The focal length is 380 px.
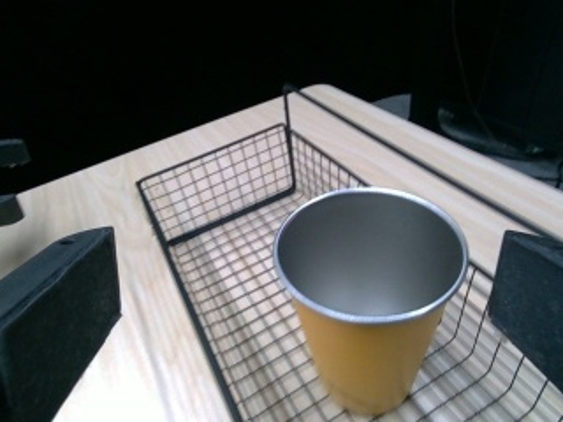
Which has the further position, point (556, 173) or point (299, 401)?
point (556, 173)

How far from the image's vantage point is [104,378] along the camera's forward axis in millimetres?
266

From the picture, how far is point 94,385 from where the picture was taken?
26.3 centimetres

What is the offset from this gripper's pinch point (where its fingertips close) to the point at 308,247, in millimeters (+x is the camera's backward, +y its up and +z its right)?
(-105, -14, 11)

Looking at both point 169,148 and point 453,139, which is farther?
point 453,139

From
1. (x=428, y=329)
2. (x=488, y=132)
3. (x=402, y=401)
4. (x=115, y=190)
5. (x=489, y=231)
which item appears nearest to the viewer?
(x=428, y=329)

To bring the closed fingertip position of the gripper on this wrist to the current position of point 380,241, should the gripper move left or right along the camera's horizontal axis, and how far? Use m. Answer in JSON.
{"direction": "right", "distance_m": 0.054}

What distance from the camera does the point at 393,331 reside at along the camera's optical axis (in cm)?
15.1

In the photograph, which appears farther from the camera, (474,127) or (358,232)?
(474,127)

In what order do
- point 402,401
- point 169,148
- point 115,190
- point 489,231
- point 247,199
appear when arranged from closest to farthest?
point 402,401
point 489,231
point 247,199
point 115,190
point 169,148

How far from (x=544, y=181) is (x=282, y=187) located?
1.28m

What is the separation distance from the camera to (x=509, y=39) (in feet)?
4.33

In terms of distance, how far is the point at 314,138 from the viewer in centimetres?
49.0

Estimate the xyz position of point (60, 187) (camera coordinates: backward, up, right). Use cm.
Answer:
(-47.8, 3.1, -28.4)

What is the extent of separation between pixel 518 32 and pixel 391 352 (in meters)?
1.50

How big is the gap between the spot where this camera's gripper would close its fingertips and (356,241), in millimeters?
124

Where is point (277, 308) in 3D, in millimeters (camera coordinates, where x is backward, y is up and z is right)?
(-295, -75, -4)

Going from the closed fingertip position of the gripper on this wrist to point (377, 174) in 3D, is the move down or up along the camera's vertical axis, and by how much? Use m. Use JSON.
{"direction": "up", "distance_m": 0.045}

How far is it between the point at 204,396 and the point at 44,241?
265 mm

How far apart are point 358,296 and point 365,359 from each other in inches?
3.29

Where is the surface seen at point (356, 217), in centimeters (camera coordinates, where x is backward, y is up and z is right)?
(-21.9, -0.3, 4.2)

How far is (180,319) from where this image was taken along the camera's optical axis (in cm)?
29.8

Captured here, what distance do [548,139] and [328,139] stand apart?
127.1 centimetres

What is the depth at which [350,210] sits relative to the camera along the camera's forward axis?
216mm

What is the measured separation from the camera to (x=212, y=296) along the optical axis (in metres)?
0.31

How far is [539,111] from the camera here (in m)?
1.36

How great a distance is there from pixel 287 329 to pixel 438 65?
52.90 inches
